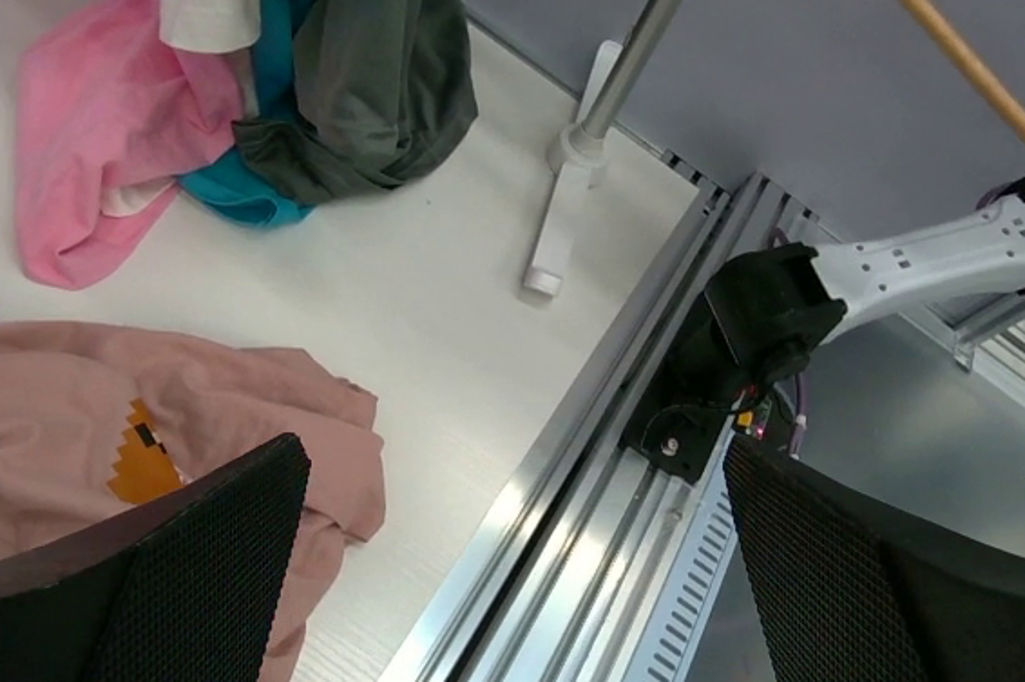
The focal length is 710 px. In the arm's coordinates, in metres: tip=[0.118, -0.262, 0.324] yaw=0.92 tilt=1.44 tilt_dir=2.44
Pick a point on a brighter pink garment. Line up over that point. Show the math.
Brighter pink garment: at (118, 109)
Spot straight below the gripper: (324, 672)
Gap right in the image ≈ -0.189 m
Gap up in the image ≈ 0.317 m
Image right, in the arm's axes = (cos(yaw), sin(yaw)) = (cos(0.92), sin(0.92)) = (0.606, 0.796)
Image up, in the arm's axes = (-sin(yaw), cos(yaw)) = (-0.796, 0.606)
Move = gap right · image right + gap up · image up = -0.189 · (0.606, 0.796) + 0.317 · (-0.796, 0.606) = (-0.367, 0.042) m
Goal = tip + move = (0.118, -0.262) + (-0.367, 0.042) = (-0.249, -0.220) m
Distance to move = √((-0.367)² + 0.042²) = 0.369 m
Lined up before moving (within 0.02 m)? 0.369 ≥ 0.02, so no
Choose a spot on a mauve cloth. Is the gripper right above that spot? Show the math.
Mauve cloth: at (42, 395)
Spot straight below the gripper: (324, 672)
Gap right in the image ≈ -0.170 m
Gap up in the image ≈ 0.116 m
Image right, in the arm's axes = (cos(yaw), sin(yaw)) = (cos(0.92), sin(0.92)) = (0.606, 0.796)
Image up, in the arm's axes = (-sin(yaw), cos(yaw)) = (-0.796, 0.606)
Move = gap right · image right + gap up · image up = -0.170 · (0.606, 0.796) + 0.116 · (-0.796, 0.606) = (-0.195, -0.065) m
Goal = tip + move = (0.118, -0.262) + (-0.195, -0.065) = (-0.077, -0.327) m
Distance to move = √((-0.195)² + (-0.065)²) = 0.206 m
Lined up (within 0.02 m)? 0.206 ≥ 0.02, so no
